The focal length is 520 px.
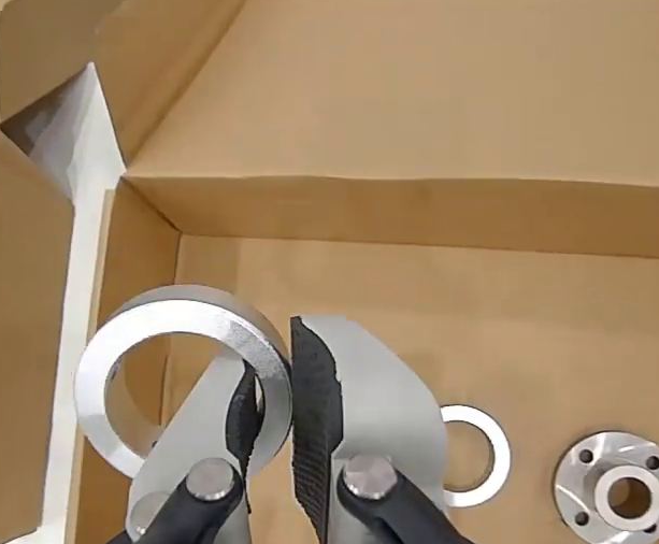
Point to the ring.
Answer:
(173, 316)

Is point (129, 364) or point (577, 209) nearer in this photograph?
point (577, 209)

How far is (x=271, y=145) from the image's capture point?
25.2cm

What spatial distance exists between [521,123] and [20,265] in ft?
0.891

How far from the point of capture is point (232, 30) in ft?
1.147

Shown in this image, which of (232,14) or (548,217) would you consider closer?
(548,217)

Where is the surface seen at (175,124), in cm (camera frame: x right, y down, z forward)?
(-8.1, -7.4, 27.5)

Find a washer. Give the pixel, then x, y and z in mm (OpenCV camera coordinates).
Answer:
(501, 458), at (80, 90, 238)

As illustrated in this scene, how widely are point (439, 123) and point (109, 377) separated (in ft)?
0.612

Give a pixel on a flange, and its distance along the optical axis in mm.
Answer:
(583, 462), 240 mm

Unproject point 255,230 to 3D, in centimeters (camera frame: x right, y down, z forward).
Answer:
(-4.5, -2.1, 29.4)

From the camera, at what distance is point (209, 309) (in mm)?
118

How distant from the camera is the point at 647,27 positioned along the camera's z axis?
0.298 metres

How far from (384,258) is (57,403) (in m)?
0.219

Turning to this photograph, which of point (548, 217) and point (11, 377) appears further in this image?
point (11, 377)

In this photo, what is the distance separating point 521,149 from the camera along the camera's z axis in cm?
22.7

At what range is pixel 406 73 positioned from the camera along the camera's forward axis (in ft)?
0.928

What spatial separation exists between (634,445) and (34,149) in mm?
393

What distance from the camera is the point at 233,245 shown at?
1.004 ft

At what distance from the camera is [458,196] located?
0.759 ft
